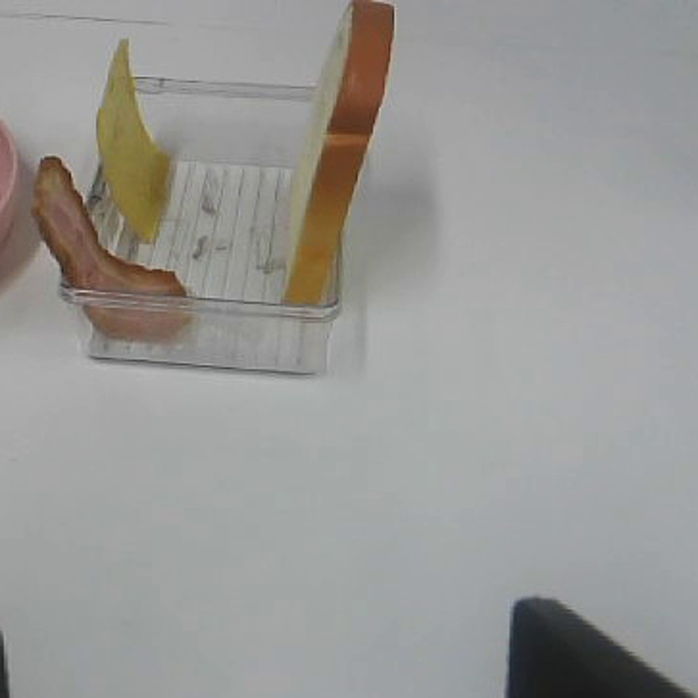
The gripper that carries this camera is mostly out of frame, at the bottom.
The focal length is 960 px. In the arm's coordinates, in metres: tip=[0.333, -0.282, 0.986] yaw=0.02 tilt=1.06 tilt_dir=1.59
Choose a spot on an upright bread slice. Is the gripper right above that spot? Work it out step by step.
Upright bread slice: at (329, 174)
Going straight down, the gripper lands: below the image
Offset right in the image ≈ 0.046 m
Offset up in the image ≈ 0.309 m
Image right, in the arm's axes = (cos(yaw), sin(yaw)) = (cos(0.02), sin(0.02)) = (1.000, 0.020)
Image up, in the arm's axes = (-sin(yaw), cos(yaw)) = (-0.020, 1.000)
Move = offset right · image right + offset up · image up = 0.046 · (1.000, 0.020) + 0.309 · (-0.020, 1.000) = (0.040, 0.310) m
Target = tip + move = (0.333, -0.282) + (0.040, 0.310) = (0.373, 0.028) m
Distance to move = √(0.040² + 0.310²) = 0.313 m
Lined up (within 0.02 m)? 0.313 ≥ 0.02, so no
